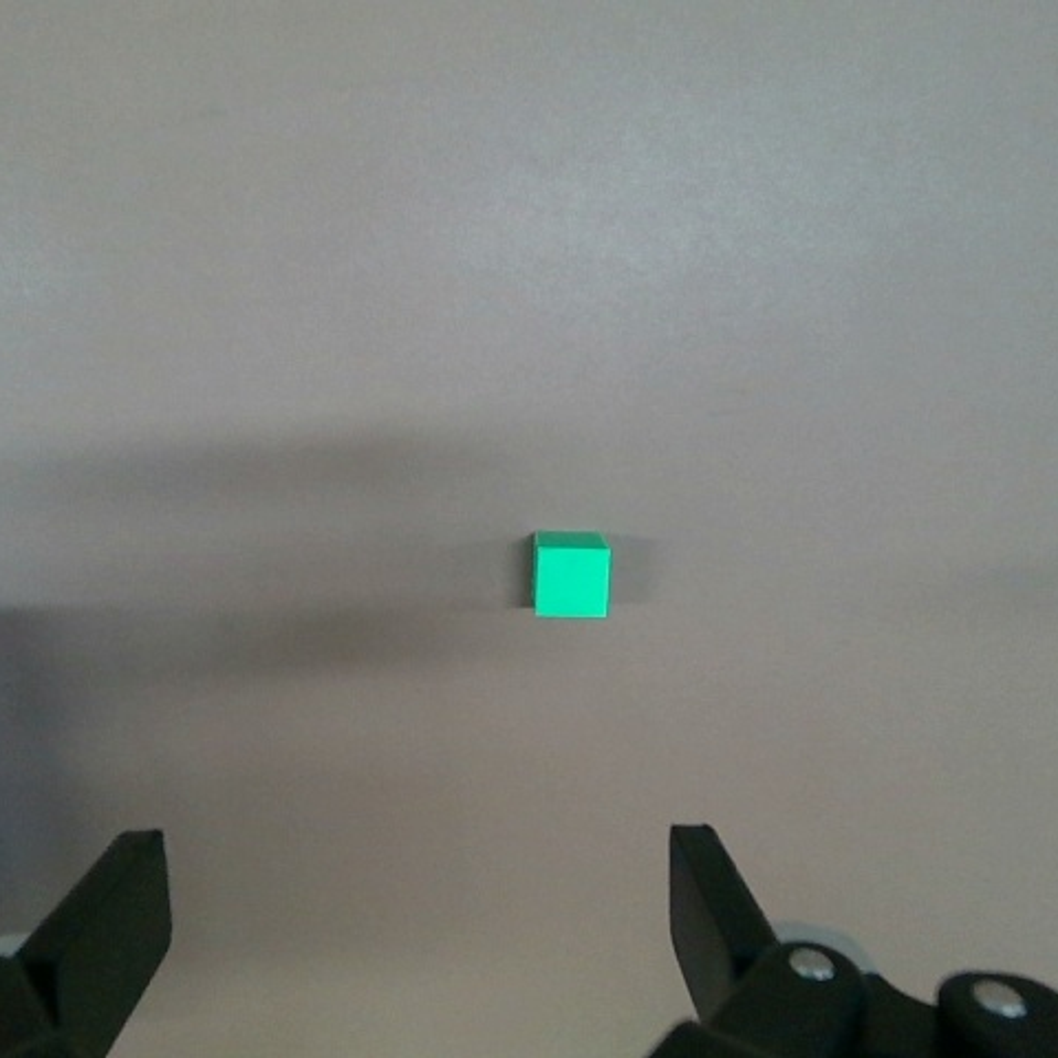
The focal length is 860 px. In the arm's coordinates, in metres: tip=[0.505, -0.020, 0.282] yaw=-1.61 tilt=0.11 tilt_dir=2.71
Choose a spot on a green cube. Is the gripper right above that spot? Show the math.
Green cube: pixel (571, 560)
Spot straight below the gripper: (474, 527)
Error right in the image ≈ 0.048 m
Error up in the image ≈ -0.010 m
Image right, in the arm's axes = (cos(yaw), sin(yaw)) = (cos(-1.61), sin(-1.61)) = (-0.039, -0.999)
Image up, in the arm's axes = (-sin(yaw), cos(yaw)) = (0.999, -0.039)
Move = error right · image right + error up · image up = 0.048 · (-0.039, -0.999) + (-0.010) · (0.999, -0.039) = (-0.012, -0.048) m
New position = tip + move = (0.505, -0.020) + (-0.012, -0.048) = (0.493, -0.068) m
Distance to move = √((-0.012)² + (-0.048)²) = 0.049 m
Lined up (within 0.02 m)? 0.049 ≥ 0.02, so no
